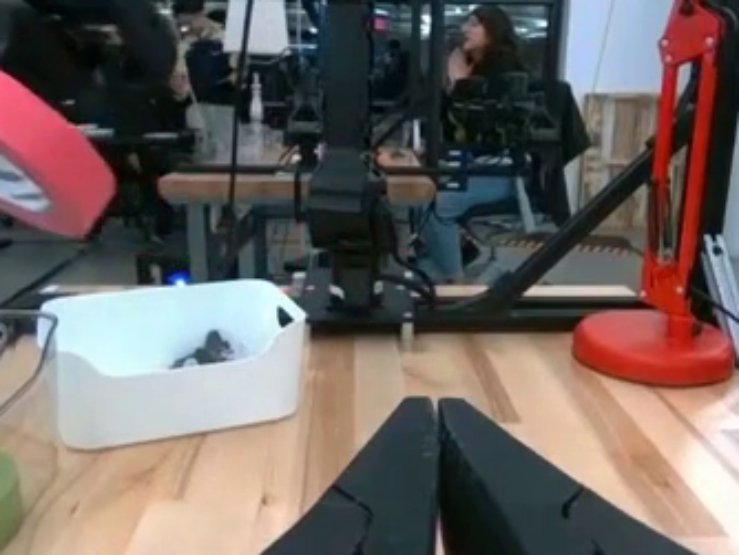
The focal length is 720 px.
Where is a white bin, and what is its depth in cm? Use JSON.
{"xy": [133, 399], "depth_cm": 51.3}
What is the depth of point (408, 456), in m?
0.083
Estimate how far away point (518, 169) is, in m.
2.119
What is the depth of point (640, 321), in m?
0.725
